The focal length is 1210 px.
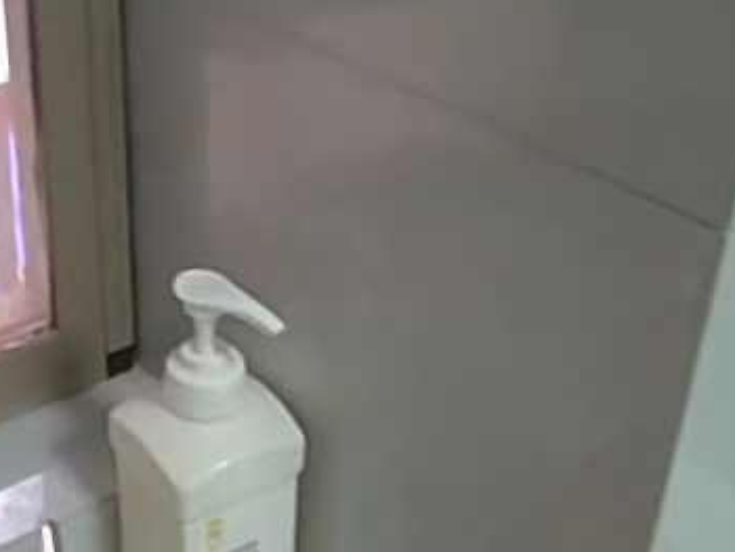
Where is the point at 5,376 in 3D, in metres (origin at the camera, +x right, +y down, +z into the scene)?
(-0.208, 0.058, 0.695)

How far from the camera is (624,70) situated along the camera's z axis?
0.825m

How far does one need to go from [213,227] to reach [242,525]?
18.4 cm

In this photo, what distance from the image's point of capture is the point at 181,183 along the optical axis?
714mm

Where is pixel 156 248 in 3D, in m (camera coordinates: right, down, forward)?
(-0.126, -0.016, 0.723)

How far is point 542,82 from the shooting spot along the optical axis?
2.826ft

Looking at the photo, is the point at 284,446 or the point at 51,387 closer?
the point at 284,446

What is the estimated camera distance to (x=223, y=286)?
1.916 feet

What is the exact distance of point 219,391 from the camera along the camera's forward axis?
1.987 feet

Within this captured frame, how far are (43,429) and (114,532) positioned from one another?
0.080 m

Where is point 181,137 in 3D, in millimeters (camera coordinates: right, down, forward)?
(-109, -81, 705)

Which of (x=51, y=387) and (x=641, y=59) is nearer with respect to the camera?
(x=51, y=387)

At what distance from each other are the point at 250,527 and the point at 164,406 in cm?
8.0

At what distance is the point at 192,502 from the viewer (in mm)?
595

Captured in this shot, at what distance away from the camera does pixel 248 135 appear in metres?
0.691

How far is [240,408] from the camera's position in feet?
2.001

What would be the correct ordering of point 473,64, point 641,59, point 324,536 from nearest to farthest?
point 324,536, point 641,59, point 473,64

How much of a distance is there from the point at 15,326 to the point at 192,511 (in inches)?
6.69

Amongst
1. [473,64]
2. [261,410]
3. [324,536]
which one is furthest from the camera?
[473,64]

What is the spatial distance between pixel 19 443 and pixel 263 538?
16.1 centimetres

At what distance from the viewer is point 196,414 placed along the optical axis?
608mm

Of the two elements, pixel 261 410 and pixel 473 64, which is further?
pixel 473 64

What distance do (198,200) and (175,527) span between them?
7.93 inches
